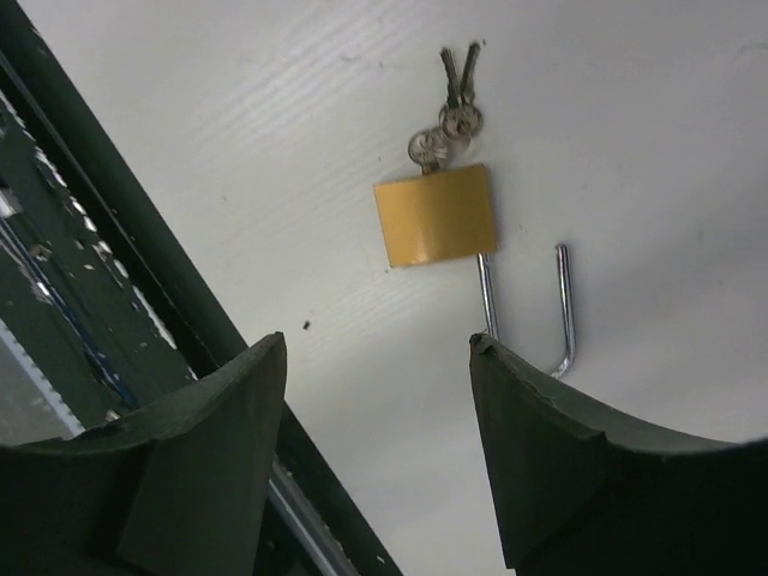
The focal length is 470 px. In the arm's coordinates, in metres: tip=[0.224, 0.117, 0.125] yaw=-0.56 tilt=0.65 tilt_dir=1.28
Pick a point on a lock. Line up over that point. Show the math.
Lock: at (436, 216)
Spot straight below the gripper: (422, 263)
Error right in the picture ≈ 0.009 m
Error up in the picture ≈ 0.028 m
Picture right, in the arm's axes = (cos(yaw), sin(yaw)) = (cos(-0.56), sin(-0.56)) = (0.847, -0.531)
Picture up, in the arm's axes = (-sin(yaw), cos(yaw)) = (0.531, 0.847)
Move = error right × picture right + error up × picture up = 0.009 × (0.847, -0.531) + 0.028 × (0.531, 0.847) = (0.022, 0.019) m
New position = tip + move = (0.224, 0.117) + (0.022, 0.019) = (0.246, 0.136) m
Length of the move = √(0.022² + 0.019²) = 0.029 m
Lined up before moving (within 0.02 m)? 0.029 ≥ 0.02, so no
